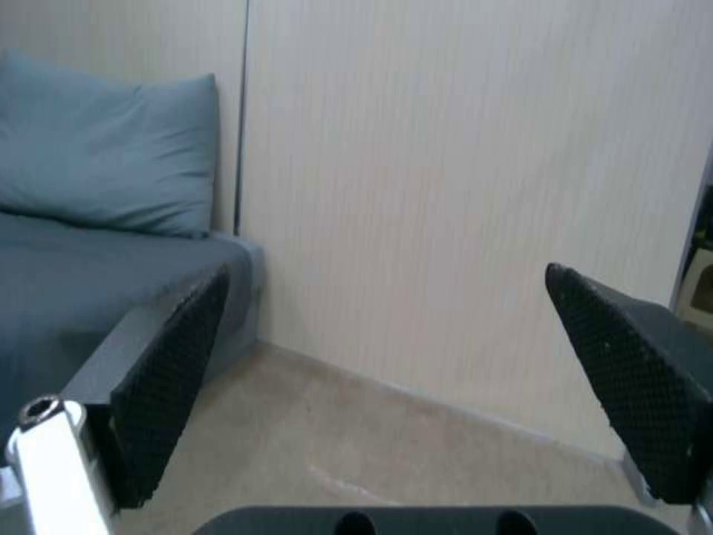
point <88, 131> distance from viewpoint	111.2 centimetres
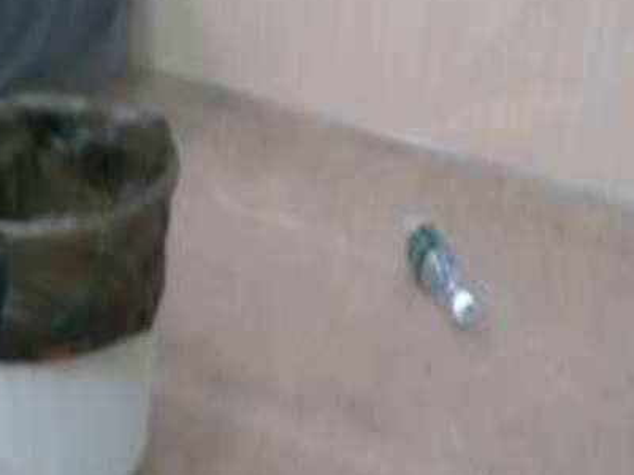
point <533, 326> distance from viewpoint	113.7 centimetres
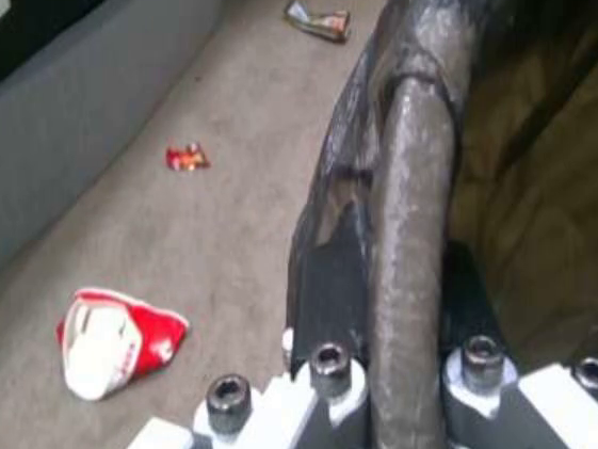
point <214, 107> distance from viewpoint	104.3 centimetres
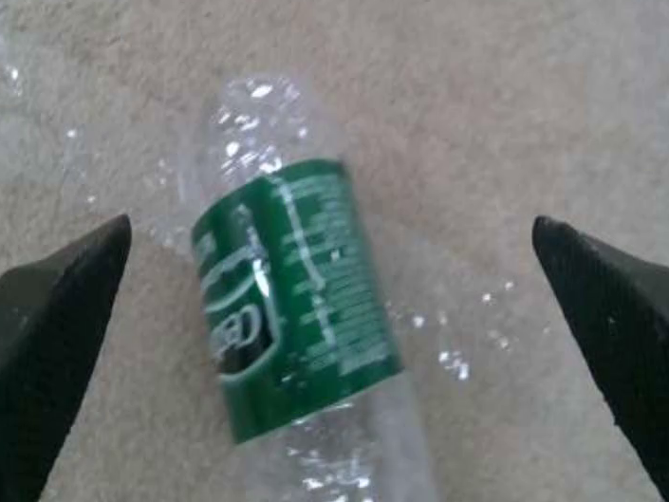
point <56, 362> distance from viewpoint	8.2 centimetres
